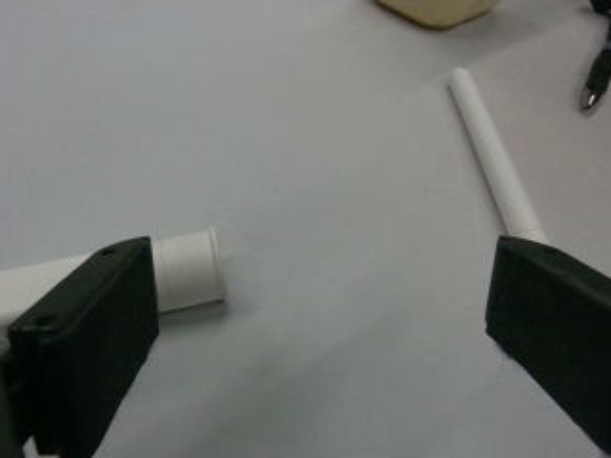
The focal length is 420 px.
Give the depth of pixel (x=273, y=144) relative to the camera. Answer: 0.202 metres
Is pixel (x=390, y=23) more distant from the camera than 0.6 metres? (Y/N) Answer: N
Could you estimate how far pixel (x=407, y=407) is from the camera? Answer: 0.131 metres
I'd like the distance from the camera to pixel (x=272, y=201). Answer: 0.180 metres
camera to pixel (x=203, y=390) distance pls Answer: 0.129 metres
